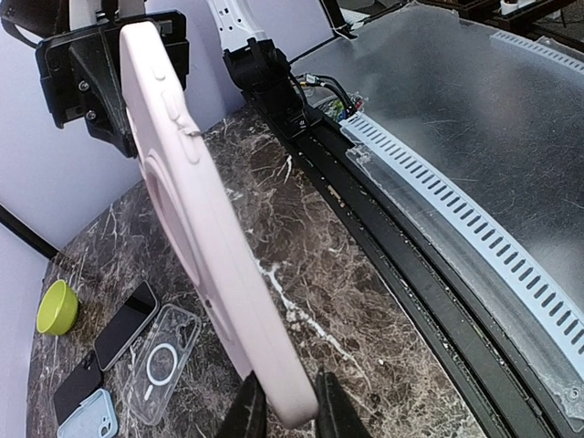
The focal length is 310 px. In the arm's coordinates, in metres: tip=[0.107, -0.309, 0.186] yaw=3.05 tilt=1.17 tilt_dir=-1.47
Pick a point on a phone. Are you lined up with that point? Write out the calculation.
Phone: pixel (140, 307)
Going straight down, the gripper lands at: (292, 385)
Offset right in the image ≈ -0.310 m
Offset up in the image ≈ 0.150 m
Image right, in the arm's axes = (cos(yaw), sin(yaw)) = (cos(3.05), sin(3.05)) = (-0.996, 0.091)
Image up, in the arm's axes = (-sin(yaw), cos(yaw)) = (-0.091, -0.996)
Move = offset right × image right + offset up × image up = -0.310 × (-0.996, 0.091) + 0.150 × (-0.091, -0.996) = (0.295, -0.178) m
Goal = tip + move = (0.107, -0.309) + (0.295, -0.178) = (0.402, -0.487) m
Distance to move = √(0.295² + (-0.178)²) = 0.345 m
Lined up (within 0.02 m)? 0.345 ≥ 0.02, so no
